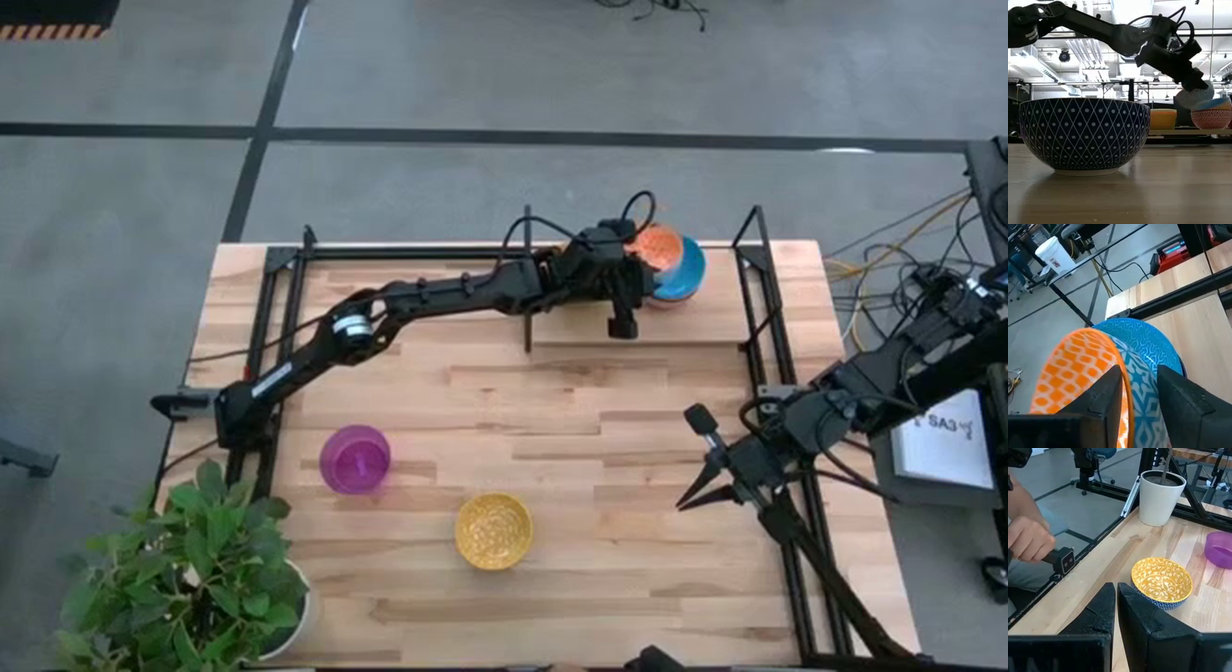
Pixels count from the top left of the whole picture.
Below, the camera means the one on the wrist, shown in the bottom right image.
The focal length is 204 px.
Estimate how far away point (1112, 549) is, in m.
0.54
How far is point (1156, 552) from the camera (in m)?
0.55
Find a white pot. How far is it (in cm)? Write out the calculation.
Pixel: (1160, 498)
Edges: (1160, 526), (1163, 472)
Size in the image = sqrt((1163 - 1160)^2 + (526 - 472)^2) = 54 px
Actual size ≈ 15.9 cm
Depth = focal length * actual size / size in the image = 204 * 15.9 / 54 = 60.1 cm
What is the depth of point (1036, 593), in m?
0.41
